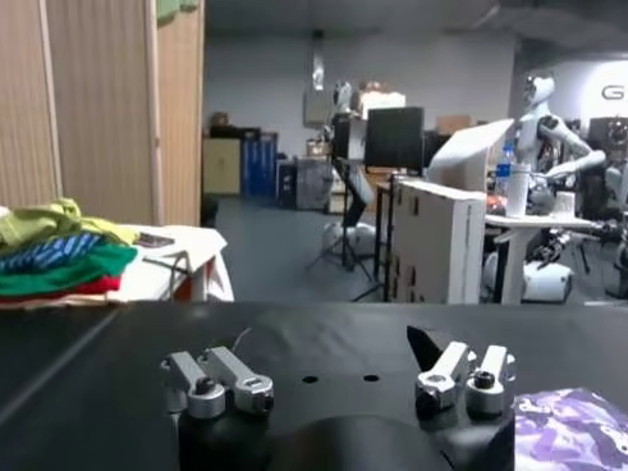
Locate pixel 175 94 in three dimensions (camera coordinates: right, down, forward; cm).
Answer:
(-74.1, -75.7, 225.4)

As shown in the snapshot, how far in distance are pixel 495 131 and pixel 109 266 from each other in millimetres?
2323

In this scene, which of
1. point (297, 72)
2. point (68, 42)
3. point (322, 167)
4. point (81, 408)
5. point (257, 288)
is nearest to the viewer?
point (81, 408)

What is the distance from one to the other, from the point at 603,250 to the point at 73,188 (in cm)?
463.7

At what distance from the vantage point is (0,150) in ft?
6.261

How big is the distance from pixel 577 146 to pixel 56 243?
9.442ft

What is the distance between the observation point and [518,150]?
2765 mm

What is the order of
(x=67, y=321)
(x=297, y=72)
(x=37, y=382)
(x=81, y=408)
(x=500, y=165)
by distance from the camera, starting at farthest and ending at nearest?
(x=297, y=72) → (x=500, y=165) → (x=67, y=321) → (x=37, y=382) → (x=81, y=408)

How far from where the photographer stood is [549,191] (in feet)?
8.861

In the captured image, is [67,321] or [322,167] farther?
[322,167]

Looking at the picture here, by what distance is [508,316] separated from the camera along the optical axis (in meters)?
0.641

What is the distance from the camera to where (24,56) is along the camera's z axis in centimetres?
189.4

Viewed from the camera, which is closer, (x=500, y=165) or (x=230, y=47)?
(x=500, y=165)

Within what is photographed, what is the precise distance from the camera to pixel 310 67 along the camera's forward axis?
7.297 metres

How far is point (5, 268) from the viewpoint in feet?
2.145

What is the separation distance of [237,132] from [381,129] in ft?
18.949

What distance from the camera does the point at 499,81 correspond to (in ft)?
22.483

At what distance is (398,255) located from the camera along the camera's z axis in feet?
6.460

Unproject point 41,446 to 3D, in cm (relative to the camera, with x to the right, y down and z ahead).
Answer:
(-23.0, 17.8, 35.2)

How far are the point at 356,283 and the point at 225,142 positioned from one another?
5.331 meters

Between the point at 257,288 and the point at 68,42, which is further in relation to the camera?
the point at 257,288

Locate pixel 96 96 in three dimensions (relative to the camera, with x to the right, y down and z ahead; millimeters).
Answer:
(-1038, -662, 2001)

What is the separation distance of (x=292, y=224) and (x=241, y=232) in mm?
735
